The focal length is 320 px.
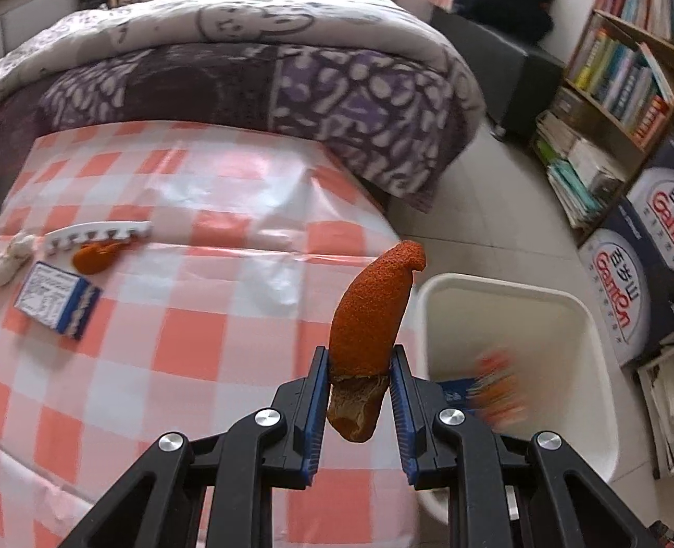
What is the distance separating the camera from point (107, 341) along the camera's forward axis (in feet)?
0.721

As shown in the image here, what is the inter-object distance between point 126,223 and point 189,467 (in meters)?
0.302

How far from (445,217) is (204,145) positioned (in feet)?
1.879

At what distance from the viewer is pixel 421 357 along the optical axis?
242 mm

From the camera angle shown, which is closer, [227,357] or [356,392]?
[356,392]

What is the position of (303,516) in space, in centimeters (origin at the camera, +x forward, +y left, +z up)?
(16.8, 2.5, -16.0)

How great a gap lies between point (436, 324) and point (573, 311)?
0.170 metres

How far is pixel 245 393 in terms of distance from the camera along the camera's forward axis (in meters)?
0.215

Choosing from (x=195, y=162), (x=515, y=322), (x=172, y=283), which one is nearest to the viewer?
(x=172, y=283)

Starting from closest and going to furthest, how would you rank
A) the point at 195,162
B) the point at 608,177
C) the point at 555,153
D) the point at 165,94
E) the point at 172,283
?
1. the point at 172,283
2. the point at 195,162
3. the point at 165,94
4. the point at 608,177
5. the point at 555,153

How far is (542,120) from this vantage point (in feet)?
2.910

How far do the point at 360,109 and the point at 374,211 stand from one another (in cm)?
16.7

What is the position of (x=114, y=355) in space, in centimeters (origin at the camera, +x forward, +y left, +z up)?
(21.4, 18.6, -6.6)

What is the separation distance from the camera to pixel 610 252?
606 mm

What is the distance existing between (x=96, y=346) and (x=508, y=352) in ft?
1.514

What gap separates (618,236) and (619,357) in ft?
1.008

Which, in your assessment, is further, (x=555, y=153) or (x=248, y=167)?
(x=555, y=153)

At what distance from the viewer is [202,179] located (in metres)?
0.336

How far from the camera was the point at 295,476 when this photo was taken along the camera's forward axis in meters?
0.061

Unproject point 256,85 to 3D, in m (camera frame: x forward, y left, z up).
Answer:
(0.405, 0.123, 0.276)

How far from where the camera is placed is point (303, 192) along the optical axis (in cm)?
34.6

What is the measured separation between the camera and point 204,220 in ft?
0.984

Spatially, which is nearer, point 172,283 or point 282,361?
point 282,361
